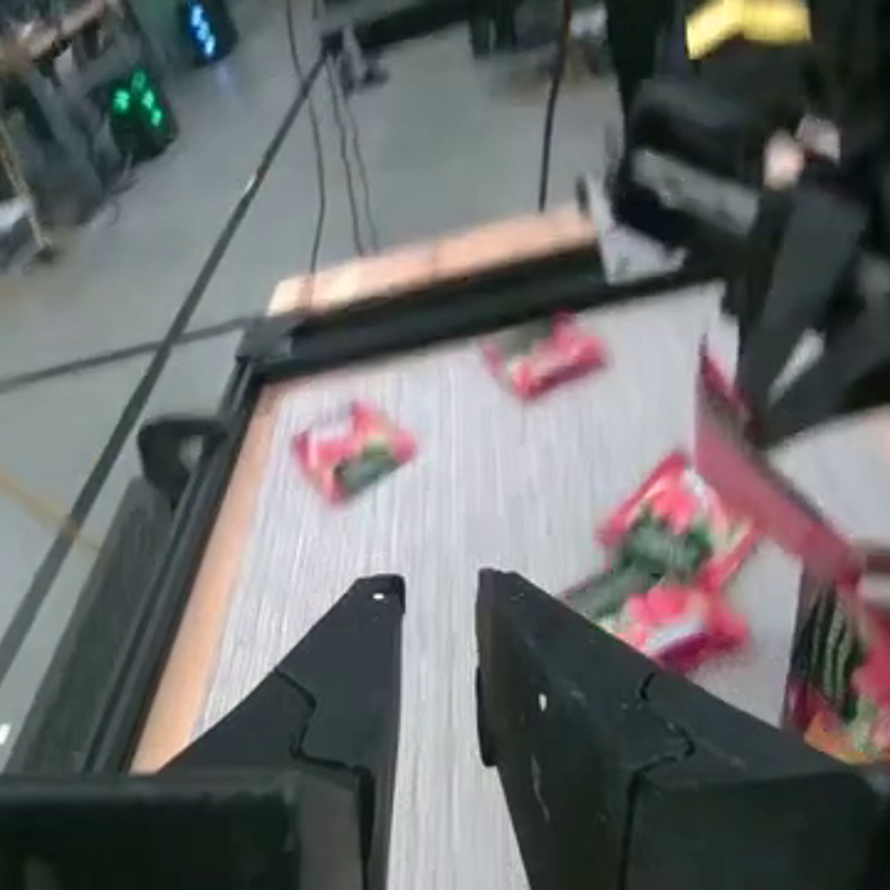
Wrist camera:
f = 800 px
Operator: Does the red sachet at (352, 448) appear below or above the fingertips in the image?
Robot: Above.
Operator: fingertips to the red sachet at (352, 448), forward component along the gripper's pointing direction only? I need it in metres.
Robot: Approx. 0.412 m.
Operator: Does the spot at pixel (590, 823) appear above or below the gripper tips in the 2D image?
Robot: Below.
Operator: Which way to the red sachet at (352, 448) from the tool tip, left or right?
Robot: Left.
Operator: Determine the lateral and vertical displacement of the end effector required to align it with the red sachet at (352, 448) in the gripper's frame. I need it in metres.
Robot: Left by 0.014 m, down by 0.126 m.
